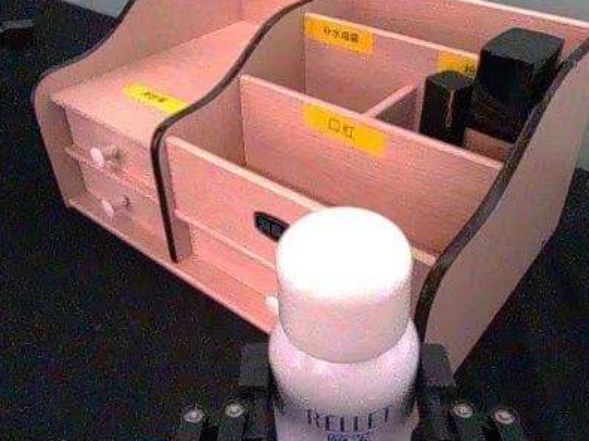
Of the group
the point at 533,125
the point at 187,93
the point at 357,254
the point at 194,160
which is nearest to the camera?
the point at 357,254

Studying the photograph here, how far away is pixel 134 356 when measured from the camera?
30.8cm

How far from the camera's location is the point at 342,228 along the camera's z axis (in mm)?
140

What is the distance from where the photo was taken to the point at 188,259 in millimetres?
356

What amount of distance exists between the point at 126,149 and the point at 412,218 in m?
0.169

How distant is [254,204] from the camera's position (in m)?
0.281

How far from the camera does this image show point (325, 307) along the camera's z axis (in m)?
0.131

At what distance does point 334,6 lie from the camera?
0.371 m

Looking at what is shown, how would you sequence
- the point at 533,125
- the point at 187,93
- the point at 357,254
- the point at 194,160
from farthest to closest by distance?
the point at 187,93, the point at 194,160, the point at 533,125, the point at 357,254

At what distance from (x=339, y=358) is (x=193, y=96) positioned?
10.03 inches

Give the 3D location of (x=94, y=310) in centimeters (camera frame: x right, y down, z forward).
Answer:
(-11.1, 5.0, 33.4)

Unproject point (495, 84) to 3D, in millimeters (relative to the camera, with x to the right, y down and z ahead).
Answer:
(89, -60, 253)

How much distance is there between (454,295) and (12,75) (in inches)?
20.69

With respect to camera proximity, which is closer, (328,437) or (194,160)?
(328,437)

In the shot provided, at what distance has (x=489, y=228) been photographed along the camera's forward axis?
0.794 ft

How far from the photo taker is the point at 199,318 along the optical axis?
1.075ft

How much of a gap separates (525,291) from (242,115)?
193 mm

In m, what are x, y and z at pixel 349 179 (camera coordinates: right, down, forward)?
(0.029, -0.022, 0.311)

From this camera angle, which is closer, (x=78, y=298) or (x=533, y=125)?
(x=533, y=125)

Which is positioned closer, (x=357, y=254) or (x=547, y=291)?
(x=357, y=254)

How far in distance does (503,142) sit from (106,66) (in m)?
0.261

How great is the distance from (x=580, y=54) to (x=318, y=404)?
0.699 ft

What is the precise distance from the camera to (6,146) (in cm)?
47.6
